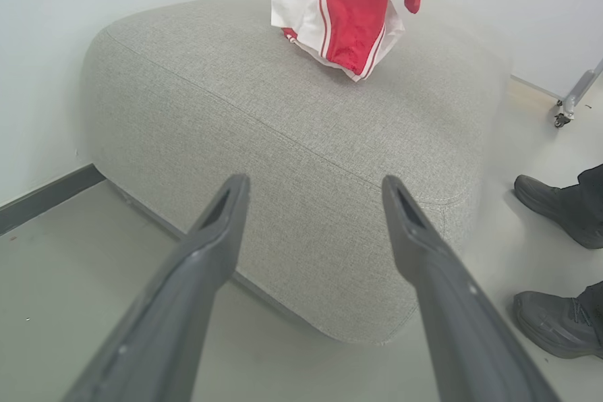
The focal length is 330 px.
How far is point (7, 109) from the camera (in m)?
0.43
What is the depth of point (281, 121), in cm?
35.4
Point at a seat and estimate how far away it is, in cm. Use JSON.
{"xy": [297, 139], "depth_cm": 34.6}
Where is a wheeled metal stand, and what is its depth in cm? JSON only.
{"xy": [581, 84], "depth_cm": 148.0}
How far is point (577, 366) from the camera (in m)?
0.57
